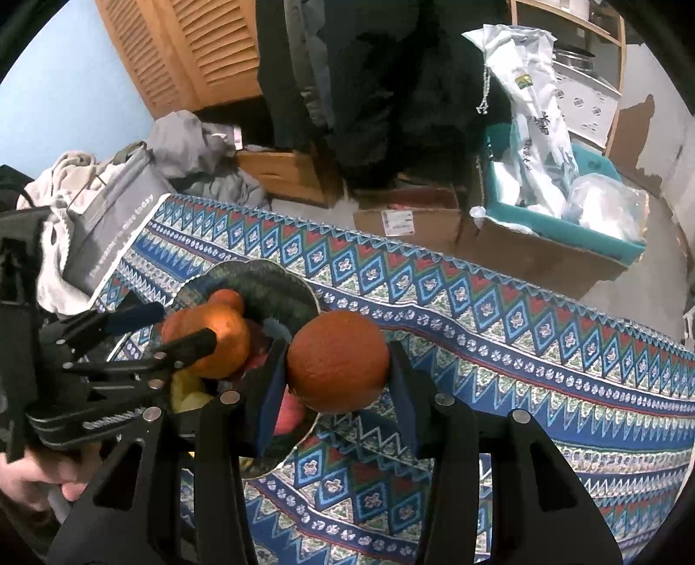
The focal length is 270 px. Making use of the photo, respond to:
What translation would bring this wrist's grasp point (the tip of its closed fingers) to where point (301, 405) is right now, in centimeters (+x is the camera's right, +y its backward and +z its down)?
(-2.8, -6.4, 6.1)

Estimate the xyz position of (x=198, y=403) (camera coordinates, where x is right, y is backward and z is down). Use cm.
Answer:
(-11.7, -19.0, 10.4)

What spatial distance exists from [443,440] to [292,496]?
0.207 m

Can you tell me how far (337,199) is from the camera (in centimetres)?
87.3

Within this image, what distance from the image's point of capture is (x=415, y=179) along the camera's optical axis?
700 mm

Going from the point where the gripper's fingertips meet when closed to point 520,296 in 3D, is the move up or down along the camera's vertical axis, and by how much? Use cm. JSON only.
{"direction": "up", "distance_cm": 2.1}

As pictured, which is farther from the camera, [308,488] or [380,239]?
[380,239]

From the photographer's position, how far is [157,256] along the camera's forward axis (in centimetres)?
40.3

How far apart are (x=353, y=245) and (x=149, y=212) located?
468 millimetres

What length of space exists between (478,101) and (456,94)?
42mm

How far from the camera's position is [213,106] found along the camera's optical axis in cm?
64.8

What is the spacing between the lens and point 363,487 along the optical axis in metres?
0.170

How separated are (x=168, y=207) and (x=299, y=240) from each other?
0.330 metres

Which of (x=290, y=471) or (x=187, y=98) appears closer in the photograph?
(x=290, y=471)

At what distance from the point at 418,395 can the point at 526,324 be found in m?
0.214

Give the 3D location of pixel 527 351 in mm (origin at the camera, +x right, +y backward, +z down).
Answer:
(189, -208, 69)

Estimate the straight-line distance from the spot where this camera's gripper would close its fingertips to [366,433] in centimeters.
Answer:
10.9

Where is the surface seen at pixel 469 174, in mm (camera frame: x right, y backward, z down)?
(294, -507, -235)

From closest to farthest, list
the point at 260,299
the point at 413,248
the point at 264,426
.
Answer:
1. the point at 264,426
2. the point at 413,248
3. the point at 260,299

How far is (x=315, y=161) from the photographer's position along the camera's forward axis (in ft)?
2.326

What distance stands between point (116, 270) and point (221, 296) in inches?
12.91

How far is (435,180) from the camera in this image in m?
0.653

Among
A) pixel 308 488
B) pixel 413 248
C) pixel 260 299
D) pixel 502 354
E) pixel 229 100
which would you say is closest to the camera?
pixel 308 488

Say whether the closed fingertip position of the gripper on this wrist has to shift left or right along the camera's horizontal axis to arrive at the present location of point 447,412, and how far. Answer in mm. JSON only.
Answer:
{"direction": "right", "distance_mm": 31}

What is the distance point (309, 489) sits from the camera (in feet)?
0.591

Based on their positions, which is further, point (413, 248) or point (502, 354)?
point (413, 248)

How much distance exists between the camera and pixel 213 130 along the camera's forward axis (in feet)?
2.442
